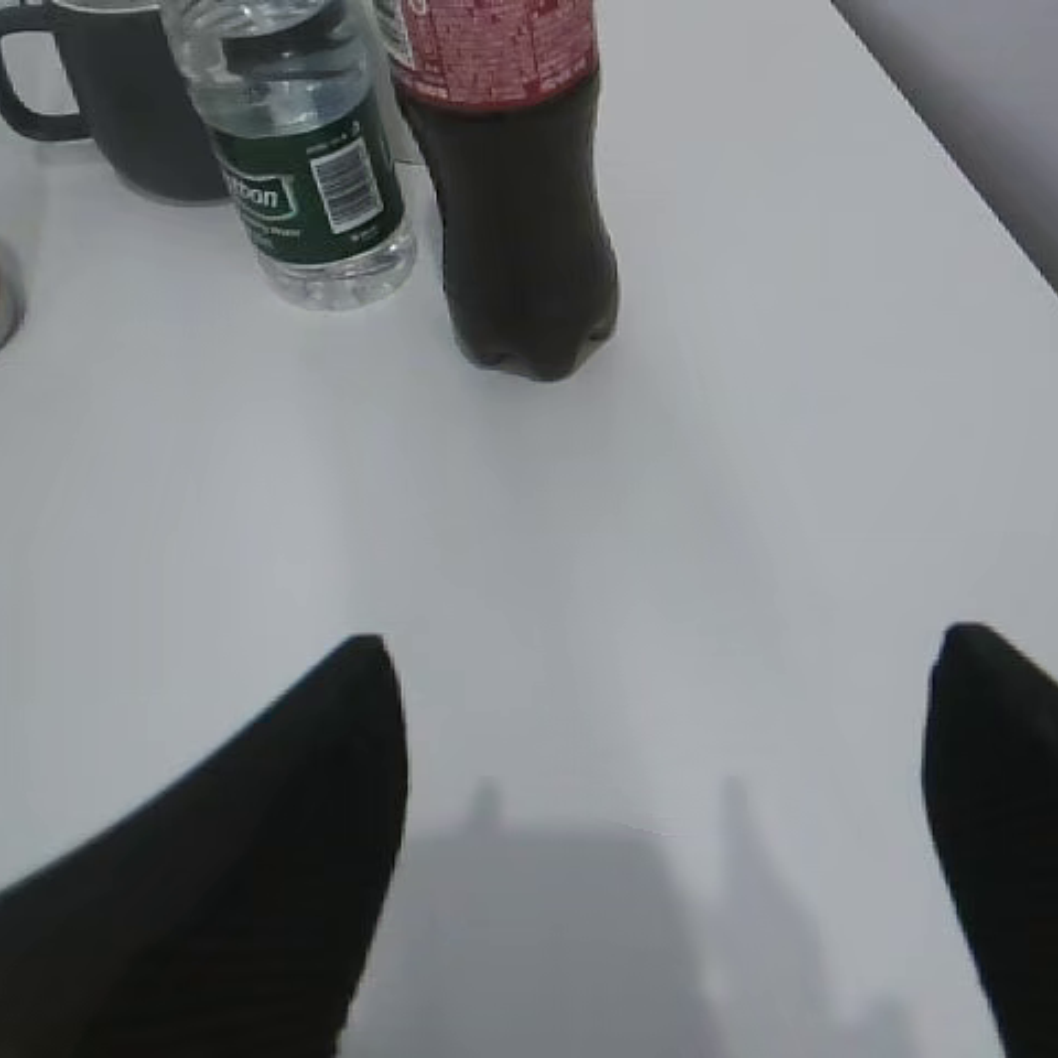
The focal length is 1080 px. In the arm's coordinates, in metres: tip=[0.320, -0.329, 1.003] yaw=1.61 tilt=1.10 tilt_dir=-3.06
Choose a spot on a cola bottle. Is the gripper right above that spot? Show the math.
Cola bottle: at (512, 179)
Spot straight below the gripper: (720, 1038)
Error right in the image ≈ -0.047 m
Error up in the image ≈ 0.204 m
Image right, in the arm's axes = (cos(yaw), sin(yaw)) = (cos(1.61), sin(1.61)) = (-0.039, 0.999)
Image up, in the arm's axes = (-sin(yaw), cos(yaw)) = (-0.999, -0.039)
Move = error right * image right + error up * image up = -0.047 * (-0.039, 0.999) + 0.204 * (-0.999, -0.039) = (-0.202, -0.055) m
Target = tip + move = (0.320, -0.329) + (-0.202, -0.055) = (0.118, -0.384) m
Length of the move = sqrt((-0.202)^2 + (-0.055)^2) = 0.209 m
Lined up (within 0.02 m)? 0.209 >= 0.02, so no
